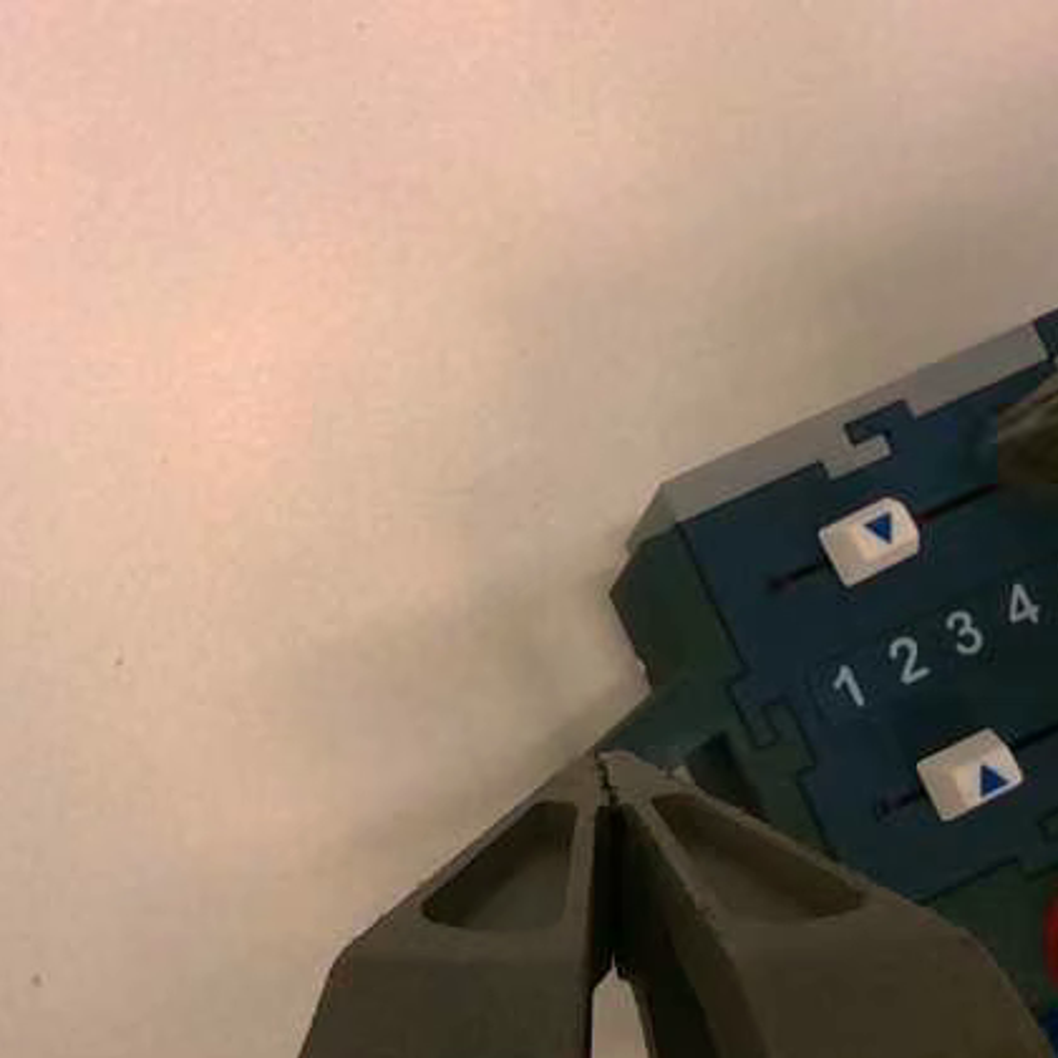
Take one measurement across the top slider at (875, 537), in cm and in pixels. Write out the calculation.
Physical size ≈ 1.9 cm
Opposite edges: (830, 560), (913, 519)
Apparent size = √((913 − 830)² + (560 − 519)²) = 93 px
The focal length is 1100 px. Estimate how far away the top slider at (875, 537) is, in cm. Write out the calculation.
Depth = focal length × physical size / apparent size = 1100 × 1.9 / 93 = 22.5 cm
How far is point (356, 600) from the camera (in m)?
0.330
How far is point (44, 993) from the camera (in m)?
0.313
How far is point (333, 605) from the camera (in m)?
0.330
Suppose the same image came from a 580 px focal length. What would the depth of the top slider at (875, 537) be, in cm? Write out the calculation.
Depth = focal length × physical size / apparent size = 580 × 1.9 / 93 = 11.8 cm
